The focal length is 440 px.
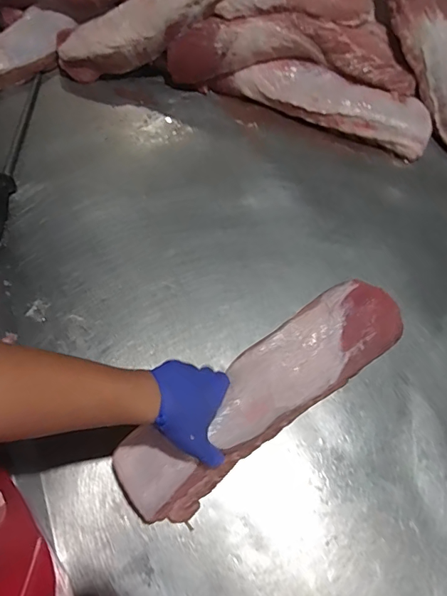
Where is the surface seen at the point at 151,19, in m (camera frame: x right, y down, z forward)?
(-0.131, -0.507, 0.803)

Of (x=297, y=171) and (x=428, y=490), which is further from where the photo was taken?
(x=297, y=171)

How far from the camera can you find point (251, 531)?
0.538 m

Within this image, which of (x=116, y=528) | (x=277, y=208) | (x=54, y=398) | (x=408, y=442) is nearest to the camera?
(x=54, y=398)

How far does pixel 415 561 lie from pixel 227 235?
0.520 meters

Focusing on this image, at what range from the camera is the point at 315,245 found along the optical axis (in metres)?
0.731

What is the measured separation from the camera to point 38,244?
69.4cm

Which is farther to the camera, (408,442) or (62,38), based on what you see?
(62,38)

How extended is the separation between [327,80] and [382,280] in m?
0.415

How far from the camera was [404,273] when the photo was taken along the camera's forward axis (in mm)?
713

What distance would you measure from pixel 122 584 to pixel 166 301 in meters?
0.365

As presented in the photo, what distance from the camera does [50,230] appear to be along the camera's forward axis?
0.707 metres

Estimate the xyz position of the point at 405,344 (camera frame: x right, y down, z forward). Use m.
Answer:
(0.269, 0.069, 0.654)

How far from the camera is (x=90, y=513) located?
1.764 ft

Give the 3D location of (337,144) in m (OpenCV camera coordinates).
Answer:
(0.219, -0.298, 0.852)

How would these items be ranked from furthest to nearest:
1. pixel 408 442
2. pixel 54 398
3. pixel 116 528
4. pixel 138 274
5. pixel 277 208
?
pixel 277 208, pixel 138 274, pixel 408 442, pixel 116 528, pixel 54 398

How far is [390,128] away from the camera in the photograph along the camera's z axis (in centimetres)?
80.3

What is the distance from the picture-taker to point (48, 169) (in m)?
0.751

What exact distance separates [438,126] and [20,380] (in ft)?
2.758

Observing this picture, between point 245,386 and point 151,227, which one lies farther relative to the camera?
point 151,227

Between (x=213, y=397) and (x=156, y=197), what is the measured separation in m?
0.386

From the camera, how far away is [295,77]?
0.816m

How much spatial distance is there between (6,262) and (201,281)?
0.298m
